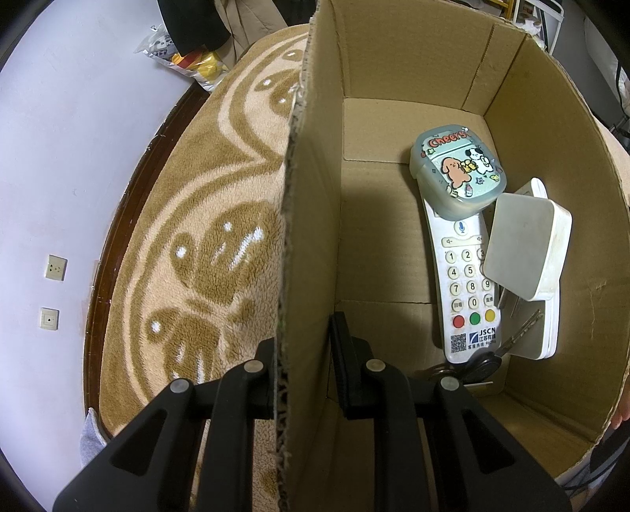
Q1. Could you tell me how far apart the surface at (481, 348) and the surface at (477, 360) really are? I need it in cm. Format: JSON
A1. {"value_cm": 0.9}

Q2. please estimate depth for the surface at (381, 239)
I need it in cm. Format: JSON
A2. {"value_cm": 14.8}

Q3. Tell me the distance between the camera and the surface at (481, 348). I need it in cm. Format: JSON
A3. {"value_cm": 11.0}

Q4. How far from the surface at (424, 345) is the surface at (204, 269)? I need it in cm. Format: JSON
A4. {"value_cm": 17.5}

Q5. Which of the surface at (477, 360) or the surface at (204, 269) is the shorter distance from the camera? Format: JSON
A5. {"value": "surface at (477, 360)"}

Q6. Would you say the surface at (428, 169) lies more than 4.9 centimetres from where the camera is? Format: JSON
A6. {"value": true}

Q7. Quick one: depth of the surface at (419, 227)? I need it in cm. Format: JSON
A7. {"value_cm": 14.5}

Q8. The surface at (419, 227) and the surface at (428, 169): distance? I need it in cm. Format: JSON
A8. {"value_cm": 4.0}

